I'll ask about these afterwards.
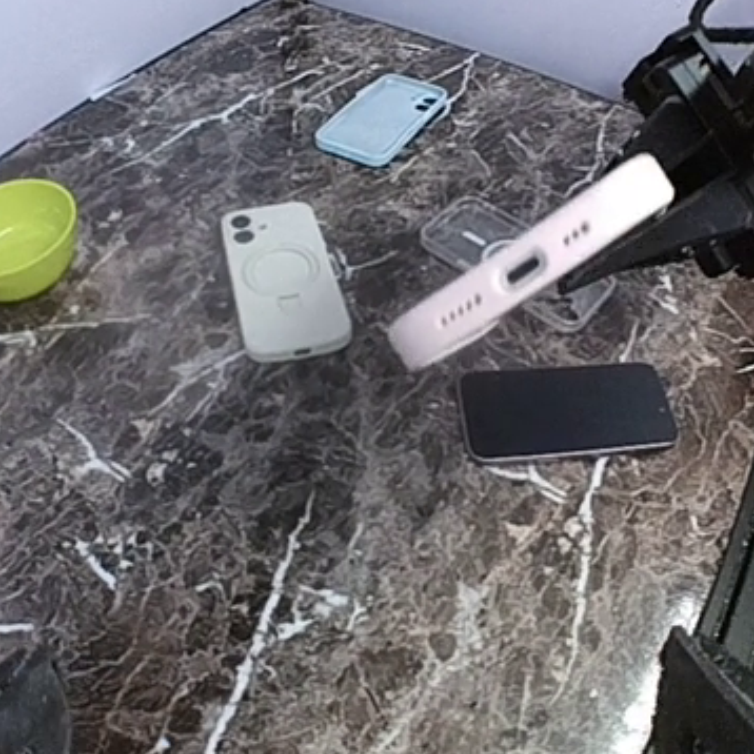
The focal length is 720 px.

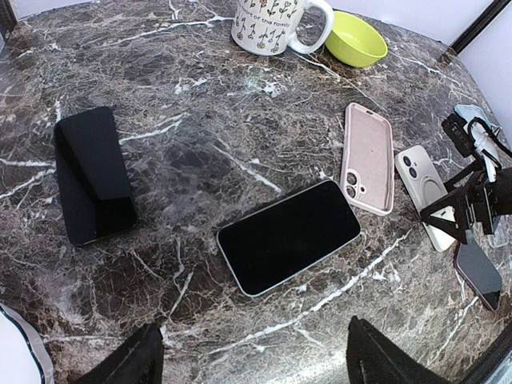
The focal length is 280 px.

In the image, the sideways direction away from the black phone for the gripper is right.
